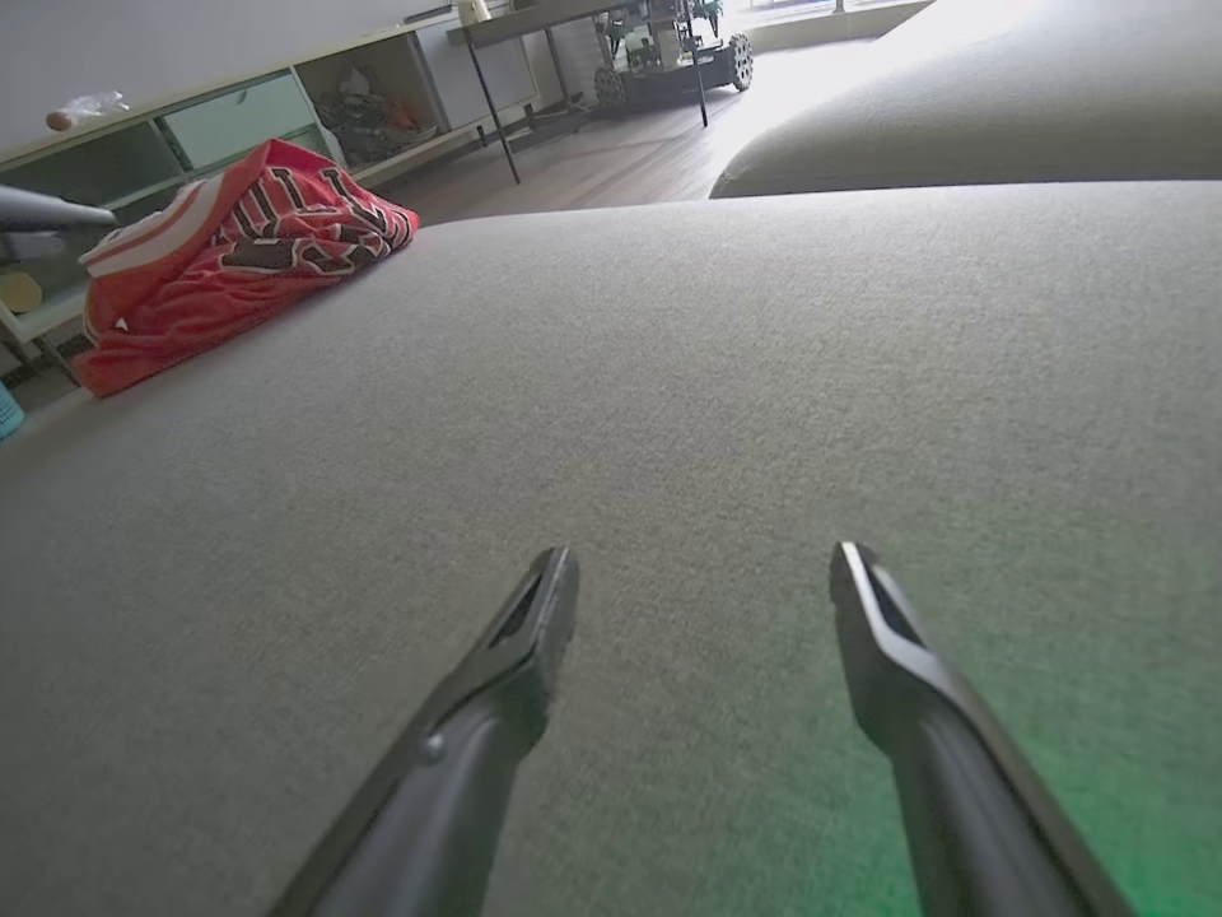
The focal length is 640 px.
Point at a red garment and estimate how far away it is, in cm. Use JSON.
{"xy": [265, 231], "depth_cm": 36.2}
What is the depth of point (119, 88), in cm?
161.9
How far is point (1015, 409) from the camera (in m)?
0.158
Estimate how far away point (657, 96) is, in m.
2.411
